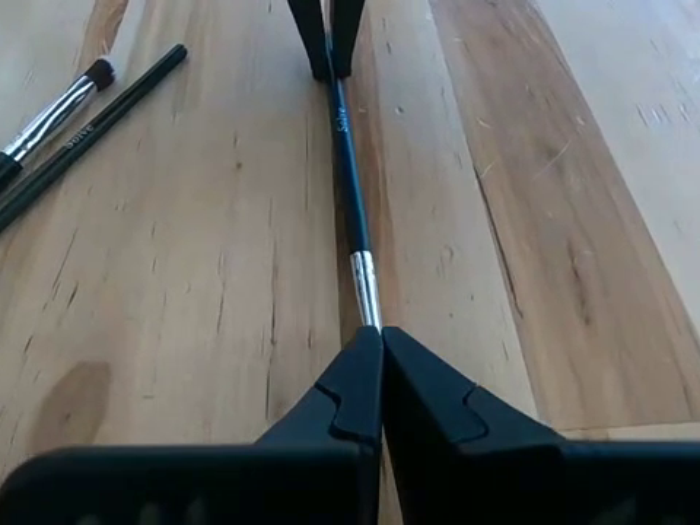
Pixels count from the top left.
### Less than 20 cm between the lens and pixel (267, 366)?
yes

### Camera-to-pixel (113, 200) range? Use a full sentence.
The range from the camera to pixel (113, 200) is 14.5 cm.

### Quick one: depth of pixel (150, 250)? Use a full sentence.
The distance from the camera to pixel (150, 250) is 13.5 cm.

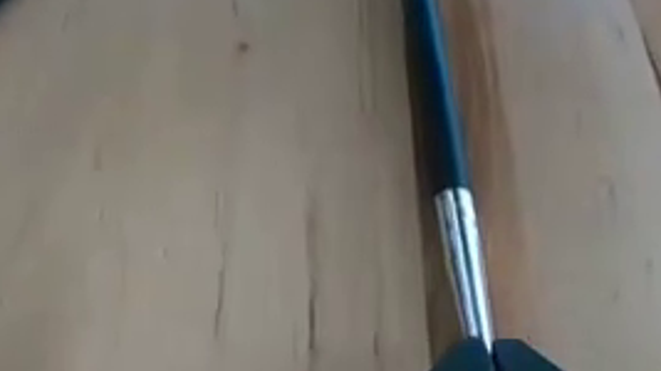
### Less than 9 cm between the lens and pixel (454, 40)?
no

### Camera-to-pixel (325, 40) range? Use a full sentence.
The range from the camera to pixel (325, 40) is 15.3 cm.

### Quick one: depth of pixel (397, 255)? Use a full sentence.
The distance from the camera to pixel (397, 255) is 12.4 cm.

